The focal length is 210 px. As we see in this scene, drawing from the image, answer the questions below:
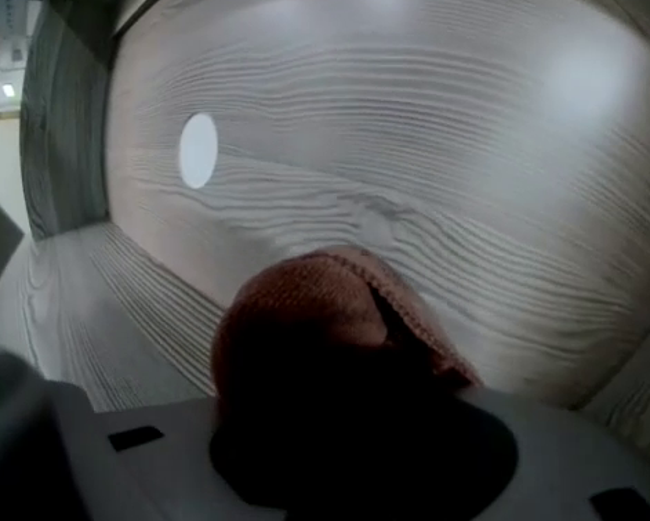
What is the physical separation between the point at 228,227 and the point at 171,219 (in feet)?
0.252

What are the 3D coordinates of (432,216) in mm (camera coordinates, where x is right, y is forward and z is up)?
(42, 75, 18)

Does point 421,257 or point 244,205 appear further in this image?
point 244,205

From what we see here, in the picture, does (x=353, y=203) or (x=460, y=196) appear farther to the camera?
(x=353, y=203)

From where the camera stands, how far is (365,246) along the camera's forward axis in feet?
0.306

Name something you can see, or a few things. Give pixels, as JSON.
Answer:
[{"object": "bottom board", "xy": [83, 310]}, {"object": "bunched red-brown cloth", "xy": [318, 319]}]

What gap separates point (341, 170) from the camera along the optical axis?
0.087 m

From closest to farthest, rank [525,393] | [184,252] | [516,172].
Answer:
[516,172]
[525,393]
[184,252]

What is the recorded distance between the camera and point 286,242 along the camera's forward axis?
0.113 m

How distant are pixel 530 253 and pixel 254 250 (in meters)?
0.141

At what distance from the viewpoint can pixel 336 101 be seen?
7.7 cm

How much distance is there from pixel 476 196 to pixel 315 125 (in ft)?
0.242

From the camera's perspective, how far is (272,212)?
0.364ft

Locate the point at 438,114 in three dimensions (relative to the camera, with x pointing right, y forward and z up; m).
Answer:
(0.039, 0.061, 0.055)

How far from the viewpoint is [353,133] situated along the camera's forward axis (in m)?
0.079

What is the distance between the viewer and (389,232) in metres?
0.086

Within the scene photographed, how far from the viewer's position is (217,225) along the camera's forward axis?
136 mm

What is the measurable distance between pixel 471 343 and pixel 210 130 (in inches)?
7.49
